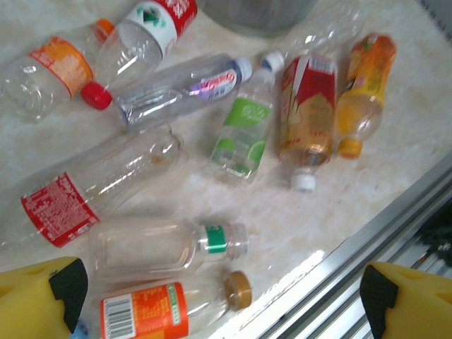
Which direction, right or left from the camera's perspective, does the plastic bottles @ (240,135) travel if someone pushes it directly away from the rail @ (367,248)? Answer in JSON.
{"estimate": "left"}
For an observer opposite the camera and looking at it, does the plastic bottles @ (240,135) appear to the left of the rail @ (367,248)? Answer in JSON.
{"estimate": "no"}
